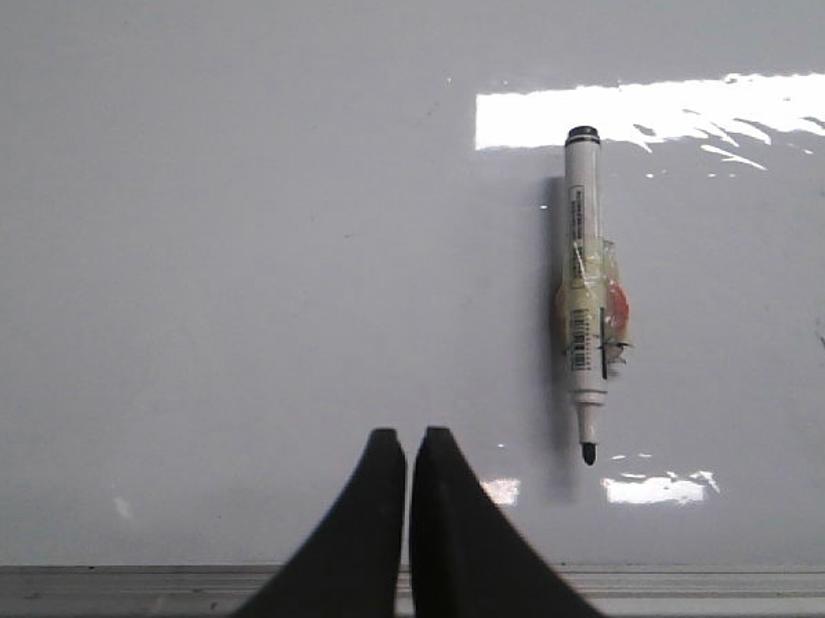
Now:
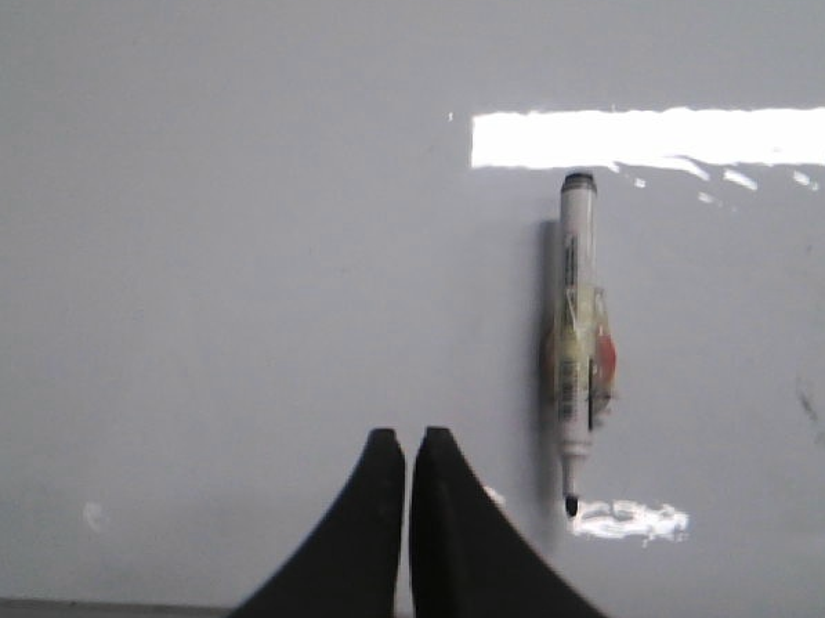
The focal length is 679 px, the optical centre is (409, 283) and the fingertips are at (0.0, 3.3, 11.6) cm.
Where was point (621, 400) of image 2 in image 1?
[635, 348]
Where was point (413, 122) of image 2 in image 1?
[412, 93]
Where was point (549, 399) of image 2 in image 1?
[561, 351]
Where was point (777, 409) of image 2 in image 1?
[797, 352]
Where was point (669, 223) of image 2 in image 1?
[678, 178]
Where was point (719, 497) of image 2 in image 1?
[742, 436]
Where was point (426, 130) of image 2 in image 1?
[426, 103]
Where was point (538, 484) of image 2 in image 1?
[553, 434]
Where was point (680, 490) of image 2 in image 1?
[701, 431]
